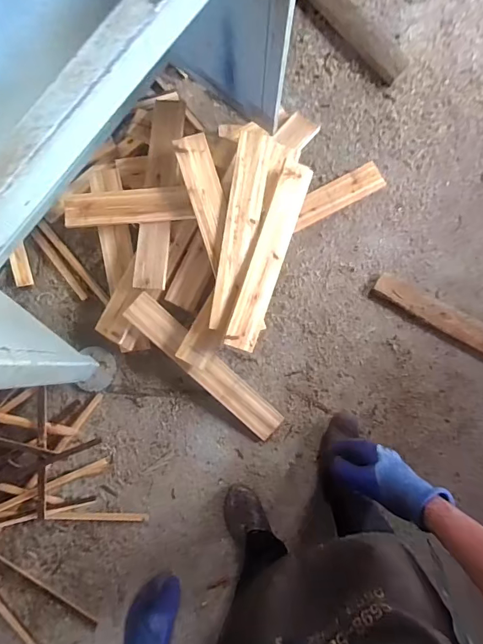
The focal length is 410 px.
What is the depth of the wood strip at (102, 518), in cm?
110.2
